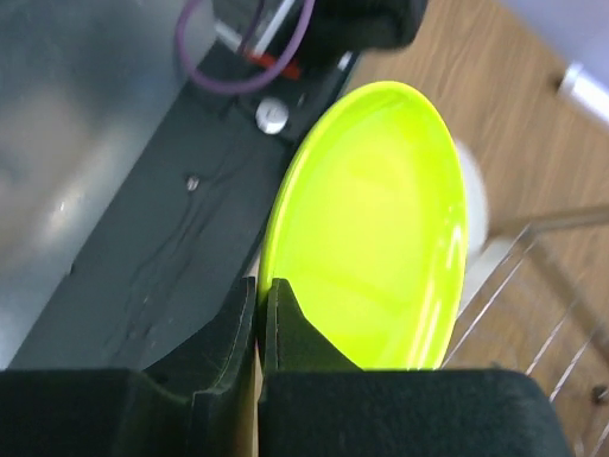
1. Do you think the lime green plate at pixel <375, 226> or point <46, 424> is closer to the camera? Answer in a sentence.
It's point <46, 424>.
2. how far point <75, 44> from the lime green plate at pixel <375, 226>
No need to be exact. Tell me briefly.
Roughly 0.32 m in a straight line.
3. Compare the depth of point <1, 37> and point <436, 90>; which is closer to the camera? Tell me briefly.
Point <1, 37>, it seems.
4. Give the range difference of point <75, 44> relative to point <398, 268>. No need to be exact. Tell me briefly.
Something like 0.16 m.
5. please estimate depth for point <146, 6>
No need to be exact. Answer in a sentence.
It's about 0.40 m away.
